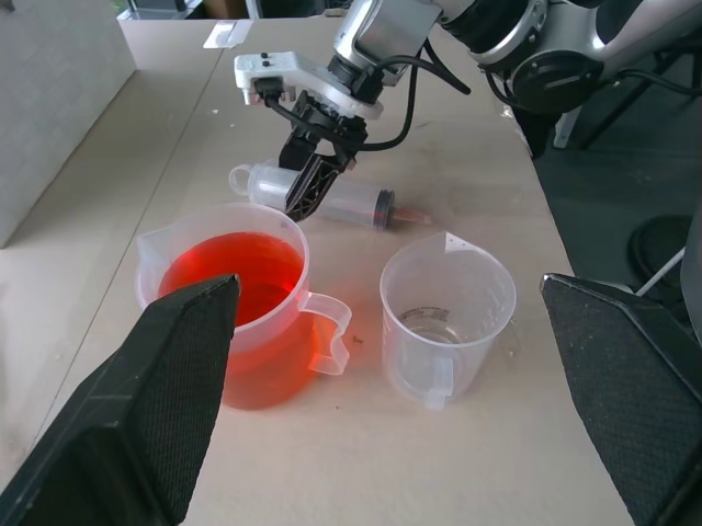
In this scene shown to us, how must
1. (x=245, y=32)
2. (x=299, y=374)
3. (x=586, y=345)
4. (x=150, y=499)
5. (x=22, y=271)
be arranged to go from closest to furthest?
(x=150, y=499) < (x=586, y=345) < (x=299, y=374) < (x=22, y=271) < (x=245, y=32)

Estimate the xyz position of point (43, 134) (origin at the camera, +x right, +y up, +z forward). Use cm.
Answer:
(-28.8, 12.3, 39.8)

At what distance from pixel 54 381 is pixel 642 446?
1.157 ft

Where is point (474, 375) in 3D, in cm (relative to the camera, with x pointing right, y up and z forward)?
(7.8, -7.0, 27.8)

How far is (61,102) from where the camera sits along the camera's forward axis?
1.371ft

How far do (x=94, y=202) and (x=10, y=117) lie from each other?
95mm

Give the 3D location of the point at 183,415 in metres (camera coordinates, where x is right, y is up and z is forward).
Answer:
(-0.027, -0.024, 0.069)

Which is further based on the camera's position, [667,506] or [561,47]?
[561,47]

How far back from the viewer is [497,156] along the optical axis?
445mm

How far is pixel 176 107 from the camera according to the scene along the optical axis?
523 millimetres

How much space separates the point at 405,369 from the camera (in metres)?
0.274

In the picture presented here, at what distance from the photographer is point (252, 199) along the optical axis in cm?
35.8

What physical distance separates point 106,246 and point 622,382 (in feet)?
1.353

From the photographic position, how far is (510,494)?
0.250 metres

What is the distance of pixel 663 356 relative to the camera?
63mm

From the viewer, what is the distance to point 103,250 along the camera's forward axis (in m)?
0.382

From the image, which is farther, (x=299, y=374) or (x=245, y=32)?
(x=245, y=32)

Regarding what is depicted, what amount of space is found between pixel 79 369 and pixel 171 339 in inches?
11.81

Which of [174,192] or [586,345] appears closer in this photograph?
[586,345]

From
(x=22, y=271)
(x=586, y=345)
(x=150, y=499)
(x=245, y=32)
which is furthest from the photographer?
(x=245, y=32)

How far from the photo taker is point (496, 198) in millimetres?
406

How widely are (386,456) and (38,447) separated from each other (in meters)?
0.242

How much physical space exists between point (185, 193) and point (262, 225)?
0.201 meters
